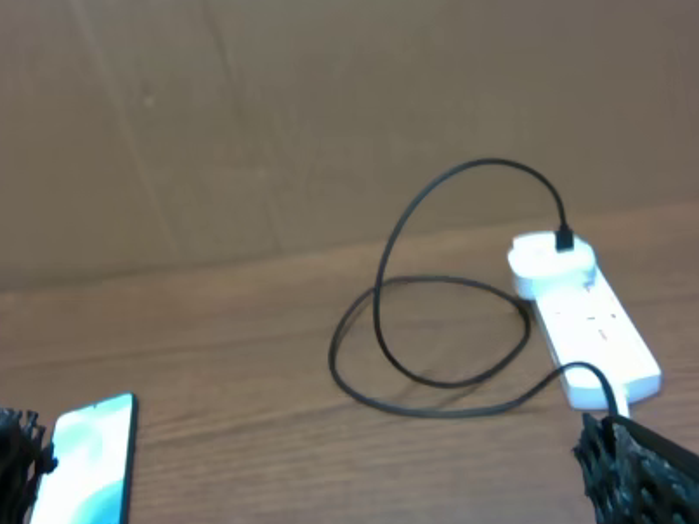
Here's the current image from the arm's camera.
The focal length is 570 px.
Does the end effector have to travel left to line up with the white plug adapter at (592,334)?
No.
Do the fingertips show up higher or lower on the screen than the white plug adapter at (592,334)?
Lower.
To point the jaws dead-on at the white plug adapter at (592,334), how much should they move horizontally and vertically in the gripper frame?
Right by 8.2 in, then down by 7.0 in.
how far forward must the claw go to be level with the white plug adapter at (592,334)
11.5 in.
